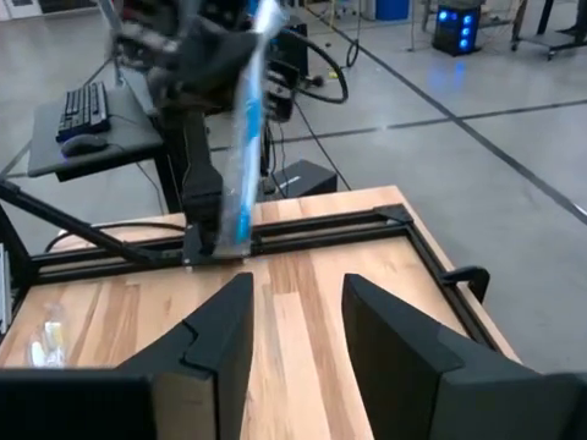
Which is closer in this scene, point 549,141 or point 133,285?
point 133,285

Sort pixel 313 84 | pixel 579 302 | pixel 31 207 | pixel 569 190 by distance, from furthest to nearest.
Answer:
1. pixel 313 84
2. pixel 569 190
3. pixel 579 302
4. pixel 31 207

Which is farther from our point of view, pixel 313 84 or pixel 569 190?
pixel 313 84

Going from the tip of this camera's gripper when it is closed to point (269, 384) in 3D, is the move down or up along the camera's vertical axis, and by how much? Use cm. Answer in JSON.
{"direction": "down", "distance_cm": 20.5}

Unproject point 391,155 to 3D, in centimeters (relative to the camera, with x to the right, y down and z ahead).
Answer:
(70.0, -46.2, 292.0)

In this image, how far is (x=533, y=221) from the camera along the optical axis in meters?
2.221

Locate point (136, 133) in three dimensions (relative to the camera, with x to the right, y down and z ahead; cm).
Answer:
(-44.9, -24.6, 109.5)

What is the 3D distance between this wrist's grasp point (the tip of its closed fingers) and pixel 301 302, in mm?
559

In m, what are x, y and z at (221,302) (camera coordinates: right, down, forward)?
(-0.016, 0.018, 0.084)

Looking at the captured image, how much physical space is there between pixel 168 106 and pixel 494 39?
18.919 feet

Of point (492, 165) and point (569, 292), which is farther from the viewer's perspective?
point (492, 165)

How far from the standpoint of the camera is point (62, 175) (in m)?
0.990

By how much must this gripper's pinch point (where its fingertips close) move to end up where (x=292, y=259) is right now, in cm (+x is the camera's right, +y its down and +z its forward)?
(-0.4, 5.5, 63.1)

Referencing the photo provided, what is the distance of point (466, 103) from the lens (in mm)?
3621

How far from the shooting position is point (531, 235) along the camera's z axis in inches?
83.72

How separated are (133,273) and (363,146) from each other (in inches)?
101.30

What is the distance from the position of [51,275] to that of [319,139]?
2.663 meters

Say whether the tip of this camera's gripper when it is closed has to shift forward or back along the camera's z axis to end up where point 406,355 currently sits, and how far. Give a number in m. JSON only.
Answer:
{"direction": "back", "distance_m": 0.041}

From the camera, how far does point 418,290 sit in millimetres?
667

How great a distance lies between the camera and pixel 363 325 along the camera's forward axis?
87mm

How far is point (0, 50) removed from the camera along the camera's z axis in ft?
15.684

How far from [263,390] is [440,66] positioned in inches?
185.33

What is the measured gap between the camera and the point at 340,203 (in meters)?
0.880

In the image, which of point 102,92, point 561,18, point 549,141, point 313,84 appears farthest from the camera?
point 561,18

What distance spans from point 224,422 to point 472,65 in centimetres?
510.1

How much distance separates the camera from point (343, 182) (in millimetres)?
2649

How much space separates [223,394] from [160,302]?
64.8 cm
